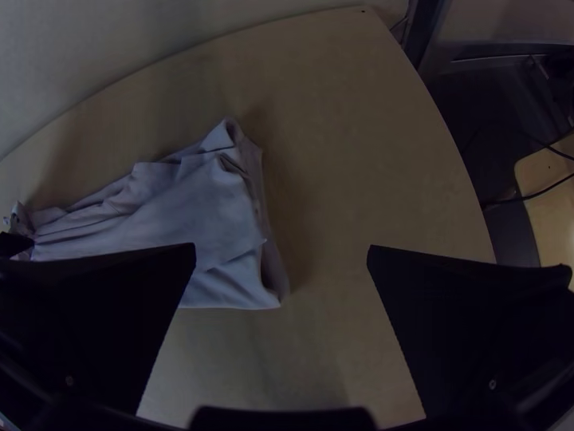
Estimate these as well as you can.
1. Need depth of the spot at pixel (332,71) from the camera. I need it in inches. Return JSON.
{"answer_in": 13.7}
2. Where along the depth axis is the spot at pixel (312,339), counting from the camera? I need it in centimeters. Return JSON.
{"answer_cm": 29.4}
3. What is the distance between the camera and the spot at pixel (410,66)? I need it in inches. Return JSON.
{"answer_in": 13.3}
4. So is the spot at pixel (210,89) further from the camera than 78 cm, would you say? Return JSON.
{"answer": false}
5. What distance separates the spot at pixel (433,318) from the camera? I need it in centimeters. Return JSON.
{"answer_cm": 6.7}
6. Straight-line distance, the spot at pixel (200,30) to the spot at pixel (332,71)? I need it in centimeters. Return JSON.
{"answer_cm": 24.2}
